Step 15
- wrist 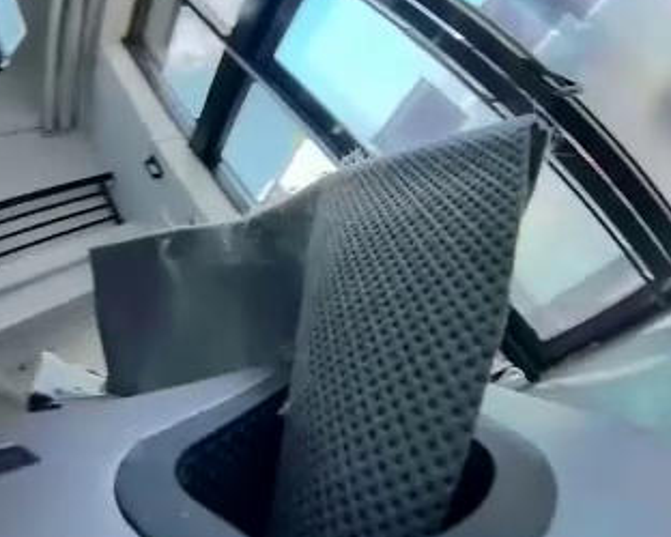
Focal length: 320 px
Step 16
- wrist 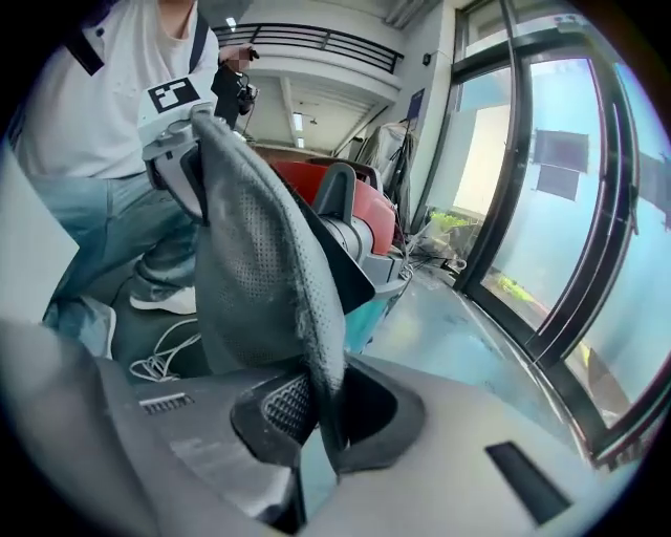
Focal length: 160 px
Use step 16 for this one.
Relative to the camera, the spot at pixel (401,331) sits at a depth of 583 mm.
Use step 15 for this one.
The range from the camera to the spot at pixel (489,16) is 936 mm.
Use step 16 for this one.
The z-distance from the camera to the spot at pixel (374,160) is 1419 mm.
